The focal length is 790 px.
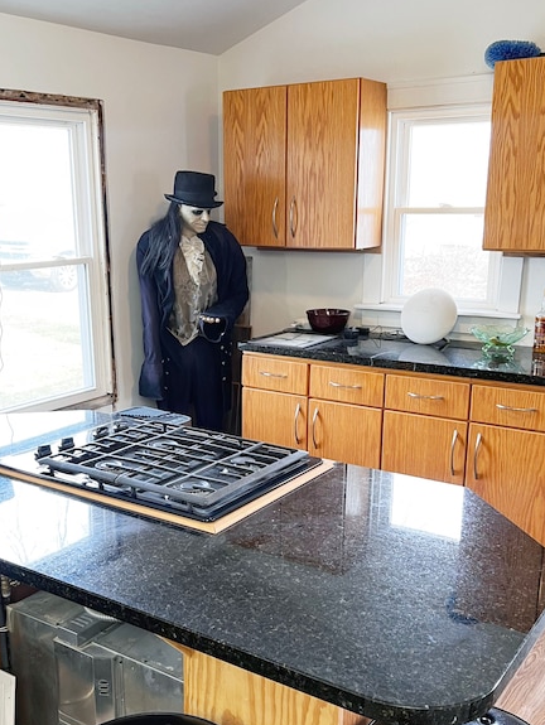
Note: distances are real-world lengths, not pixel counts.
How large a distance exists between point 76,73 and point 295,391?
174cm

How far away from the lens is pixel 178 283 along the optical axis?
3963 millimetres

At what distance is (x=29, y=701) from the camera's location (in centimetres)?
206

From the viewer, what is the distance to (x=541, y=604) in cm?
134

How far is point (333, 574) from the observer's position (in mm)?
1442

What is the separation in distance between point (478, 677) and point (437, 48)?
10.7 feet

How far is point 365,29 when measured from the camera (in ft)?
12.9

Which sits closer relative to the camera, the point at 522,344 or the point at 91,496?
the point at 91,496

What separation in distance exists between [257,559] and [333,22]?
3261 millimetres

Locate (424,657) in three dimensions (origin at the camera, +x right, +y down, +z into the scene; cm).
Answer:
(23, 44, 118)

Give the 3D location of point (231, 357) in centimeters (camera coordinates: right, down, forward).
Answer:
(-22, -3, 425)

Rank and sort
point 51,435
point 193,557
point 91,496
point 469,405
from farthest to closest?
point 469,405 > point 51,435 > point 91,496 > point 193,557

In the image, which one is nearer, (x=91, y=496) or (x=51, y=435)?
(x=91, y=496)

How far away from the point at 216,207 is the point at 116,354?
2.89 feet

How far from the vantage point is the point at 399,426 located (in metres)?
3.46

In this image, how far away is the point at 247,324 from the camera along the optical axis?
4558 mm

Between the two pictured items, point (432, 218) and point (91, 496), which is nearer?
point (91, 496)

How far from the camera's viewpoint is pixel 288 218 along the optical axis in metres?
3.96

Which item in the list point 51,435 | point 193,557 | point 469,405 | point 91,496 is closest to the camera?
point 193,557

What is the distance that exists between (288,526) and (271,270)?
290 centimetres

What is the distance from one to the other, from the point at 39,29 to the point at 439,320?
2.13m

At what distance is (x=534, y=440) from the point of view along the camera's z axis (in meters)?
3.14

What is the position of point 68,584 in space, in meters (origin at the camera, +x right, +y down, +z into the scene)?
(-0.36, 0.39, 1.37)
